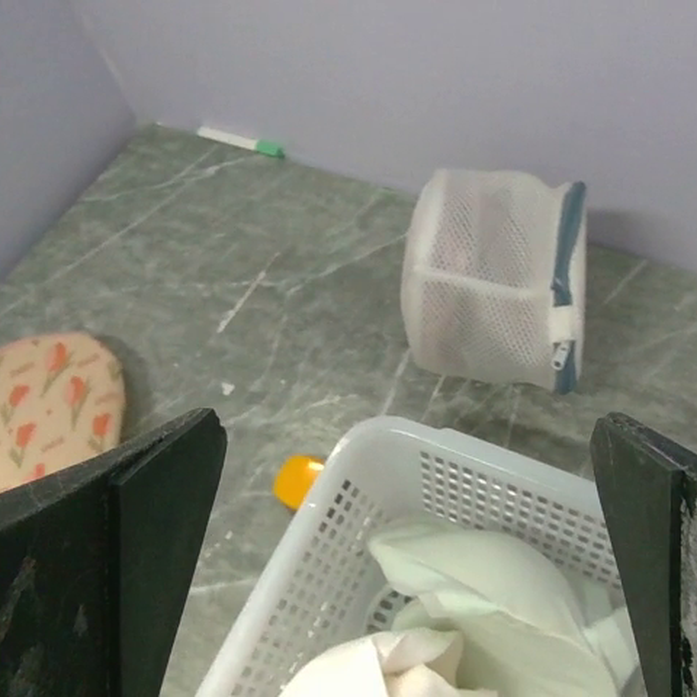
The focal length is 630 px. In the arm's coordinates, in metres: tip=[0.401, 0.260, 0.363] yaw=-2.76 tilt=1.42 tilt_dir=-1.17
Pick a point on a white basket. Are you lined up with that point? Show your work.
White basket: at (408, 468)
Going straight down, the gripper lands at: (476, 598)
Offset right in the picture ≈ -0.048 m
Offset up in the picture ≈ 0.095 m
Picture right, in the arm's axes = (cos(yaw), sin(yaw)) = (cos(-2.76), sin(-2.76)) = (-0.928, -0.372)
Picture up, in the arm's axes = (-sin(yaw), cos(yaw)) = (0.372, -0.928)
Move = offset right × picture right + offset up × picture up = -0.048 × (-0.928, -0.372) + 0.095 × (0.372, -0.928) = (0.080, -0.070) m
Goal = tip + move = (0.401, 0.260) + (0.080, -0.070) = (0.481, 0.190) m
Length of the move = √(0.080² + (-0.070)²) = 0.106 m
Lined up (within 0.02 m)? 0.106 ≥ 0.02, so no
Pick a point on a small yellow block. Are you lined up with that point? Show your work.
Small yellow block: at (289, 485)
Going straight down, the gripper lands at: (476, 598)
Offset right in the picture ≈ -0.153 m
Offset up in the picture ≈ 0.105 m
Picture right, in the arm's axes = (cos(yaw), sin(yaw)) = (cos(-2.76), sin(-2.76)) = (-0.928, -0.372)
Picture up, in the arm's axes = (-sin(yaw), cos(yaw)) = (0.372, -0.928)
Move = offset right × picture right + offset up × picture up = -0.153 × (-0.928, -0.372) + 0.105 × (0.372, -0.928) = (0.181, -0.041) m
Goal = tip + move = (0.401, 0.260) + (0.181, -0.041) = (0.582, 0.219) m
Length of the move = √(0.181² + (-0.041)²) = 0.186 m
Lined up (within 0.02 m)? 0.186 ≥ 0.02, so no
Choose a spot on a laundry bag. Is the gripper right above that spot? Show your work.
Laundry bag: at (494, 265)
Going straight down, the gripper lands at: (476, 598)
Offset right in the picture ≈ 0.020 m
Offset up in the picture ≈ 0.215 m
Picture right, in the arm's axes = (cos(yaw), sin(yaw)) = (cos(-2.76), sin(-2.76)) = (-0.928, -0.372)
Picture up, in the arm's axes = (-sin(yaw), cos(yaw)) = (0.372, -0.928)
Move = offset right × picture right + offset up × picture up = 0.020 × (-0.928, -0.372) + 0.215 × (0.372, -0.928) = (0.061, -0.207) m
Goal = tip + move = (0.401, 0.260) + (0.061, -0.207) = (0.462, 0.053) m
Length of the move = √(0.061² + (-0.207)²) = 0.216 m
Lined up (within 0.02 m)? 0.216 ≥ 0.02, so no
